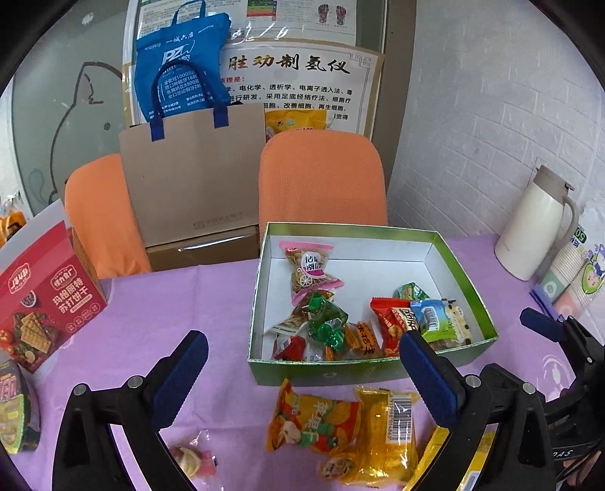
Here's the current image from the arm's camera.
the orange packet at 314,419 depth value:
18.1 cm
the blue-and-green packet at 435,319 depth value:
22.7 cm
point 413,130 depth value:
75.3 cm
